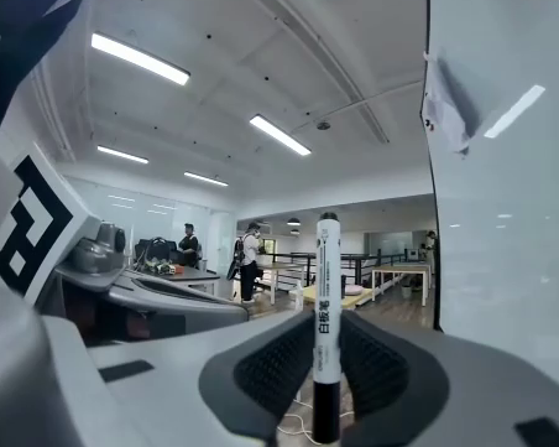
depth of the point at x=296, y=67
It's about 202 cm away.
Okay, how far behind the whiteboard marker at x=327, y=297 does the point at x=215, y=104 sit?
274 cm.
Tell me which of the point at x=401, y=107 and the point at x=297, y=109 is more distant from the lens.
The point at x=297, y=109 is further away.
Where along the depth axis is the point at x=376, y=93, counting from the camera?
Its depth is about 201 cm.
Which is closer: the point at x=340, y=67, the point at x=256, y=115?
the point at x=340, y=67
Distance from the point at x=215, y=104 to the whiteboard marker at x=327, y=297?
Roughly 358 cm in a straight line.
